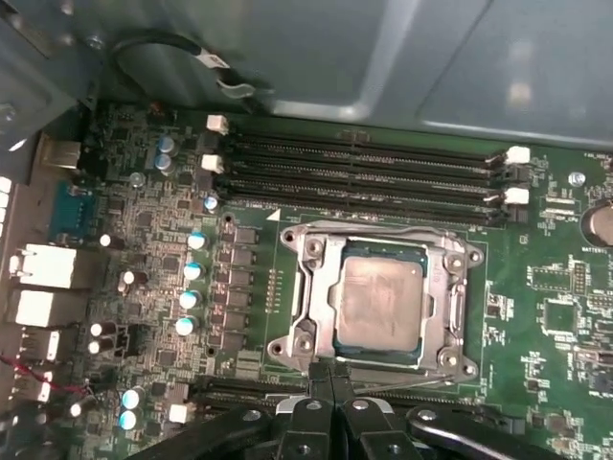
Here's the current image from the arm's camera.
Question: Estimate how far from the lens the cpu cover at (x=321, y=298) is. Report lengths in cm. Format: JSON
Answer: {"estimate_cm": 18.2}

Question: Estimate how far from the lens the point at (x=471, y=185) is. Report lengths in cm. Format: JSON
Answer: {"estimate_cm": 19.3}

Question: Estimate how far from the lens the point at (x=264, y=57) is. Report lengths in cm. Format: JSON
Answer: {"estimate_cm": 15.9}

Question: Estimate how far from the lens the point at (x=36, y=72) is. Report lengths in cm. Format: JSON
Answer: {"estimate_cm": 13.0}

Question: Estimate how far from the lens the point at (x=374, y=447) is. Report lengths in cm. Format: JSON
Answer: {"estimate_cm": 8.9}

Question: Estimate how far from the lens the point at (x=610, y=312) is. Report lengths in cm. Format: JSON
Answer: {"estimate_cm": 18.9}

